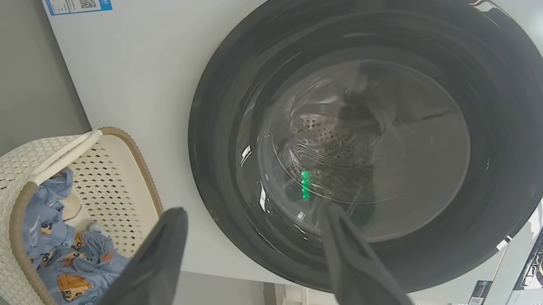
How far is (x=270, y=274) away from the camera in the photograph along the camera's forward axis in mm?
627

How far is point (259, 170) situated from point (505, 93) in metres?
0.33

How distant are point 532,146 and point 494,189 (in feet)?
0.23

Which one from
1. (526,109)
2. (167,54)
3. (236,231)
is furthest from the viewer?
(236,231)

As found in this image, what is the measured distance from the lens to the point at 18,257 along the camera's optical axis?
0.33 metres

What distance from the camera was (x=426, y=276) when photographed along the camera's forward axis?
504mm

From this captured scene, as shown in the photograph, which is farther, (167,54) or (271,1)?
(167,54)

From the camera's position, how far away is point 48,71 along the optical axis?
50.5 centimetres

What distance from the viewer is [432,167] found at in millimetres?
476

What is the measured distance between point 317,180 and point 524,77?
300mm

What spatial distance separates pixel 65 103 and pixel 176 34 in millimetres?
250

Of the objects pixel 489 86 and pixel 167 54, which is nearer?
pixel 489 86

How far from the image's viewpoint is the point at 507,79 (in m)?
0.36

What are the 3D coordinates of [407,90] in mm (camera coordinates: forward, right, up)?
(429, 170, 78)

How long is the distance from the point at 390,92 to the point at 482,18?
0.13 m

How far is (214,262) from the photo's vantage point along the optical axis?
2.154ft

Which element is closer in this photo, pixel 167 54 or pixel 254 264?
pixel 167 54

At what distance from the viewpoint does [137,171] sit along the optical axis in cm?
51.0

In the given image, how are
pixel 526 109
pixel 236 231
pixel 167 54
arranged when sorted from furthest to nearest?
pixel 236 231 > pixel 167 54 > pixel 526 109

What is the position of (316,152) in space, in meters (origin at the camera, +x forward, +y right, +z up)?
(0.529, 0.069, -0.001)

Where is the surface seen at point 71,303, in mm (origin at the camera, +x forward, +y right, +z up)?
(461, -282, -214)

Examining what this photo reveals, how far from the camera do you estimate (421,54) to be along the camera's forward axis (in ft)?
1.24

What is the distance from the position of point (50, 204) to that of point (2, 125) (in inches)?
4.86
